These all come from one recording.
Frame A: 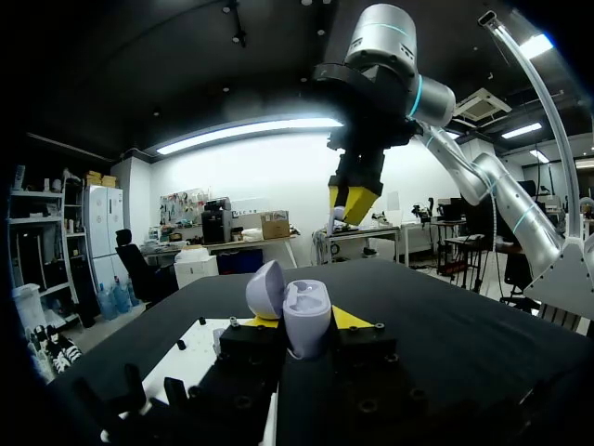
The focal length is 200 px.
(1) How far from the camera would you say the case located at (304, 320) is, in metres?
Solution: 0.08
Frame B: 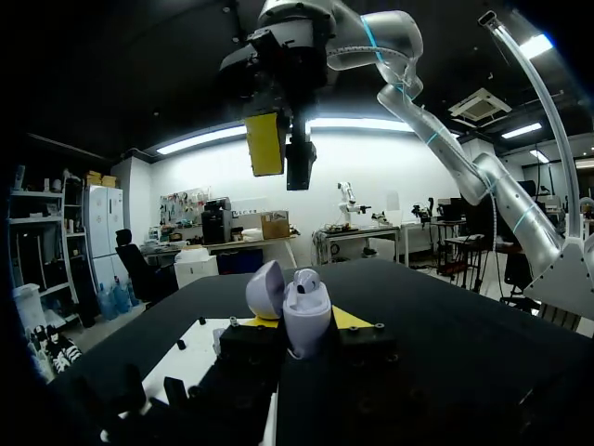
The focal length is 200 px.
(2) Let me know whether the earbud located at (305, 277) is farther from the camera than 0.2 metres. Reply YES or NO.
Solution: NO.
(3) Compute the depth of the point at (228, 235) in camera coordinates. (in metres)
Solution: 2.62
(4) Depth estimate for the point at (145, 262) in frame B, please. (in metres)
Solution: 1.47
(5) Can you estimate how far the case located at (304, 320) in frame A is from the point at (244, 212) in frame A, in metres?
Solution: 3.11
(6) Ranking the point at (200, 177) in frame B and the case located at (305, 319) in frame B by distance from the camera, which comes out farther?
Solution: point at (200, 177) in frame B
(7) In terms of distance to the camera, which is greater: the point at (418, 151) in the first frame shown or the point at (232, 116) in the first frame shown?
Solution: point at (418, 151) in the first frame shown
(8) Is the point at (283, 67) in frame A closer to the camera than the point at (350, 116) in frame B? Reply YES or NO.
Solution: YES.
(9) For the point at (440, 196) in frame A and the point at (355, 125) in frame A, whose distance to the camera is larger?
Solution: point at (440, 196) in frame A
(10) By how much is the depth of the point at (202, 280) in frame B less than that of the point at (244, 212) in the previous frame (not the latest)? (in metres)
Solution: 2.39
